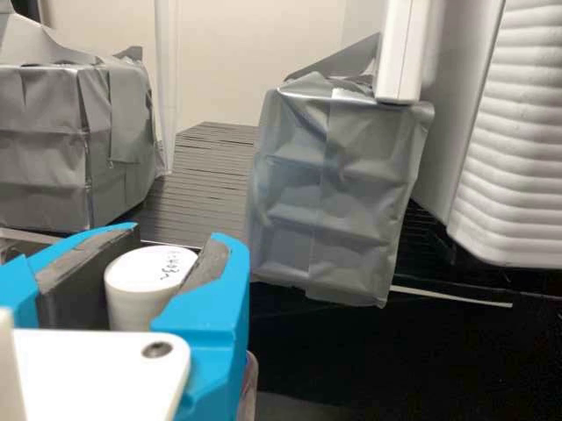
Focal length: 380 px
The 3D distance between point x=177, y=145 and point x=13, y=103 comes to 12.4 inches.
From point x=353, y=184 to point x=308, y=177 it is 1.0 inches.
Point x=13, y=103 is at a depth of 9.8 inches.
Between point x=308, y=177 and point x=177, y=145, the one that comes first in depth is point x=308, y=177.
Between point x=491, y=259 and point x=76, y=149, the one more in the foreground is point x=491, y=259.
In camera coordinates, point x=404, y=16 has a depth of 6.9 inches.
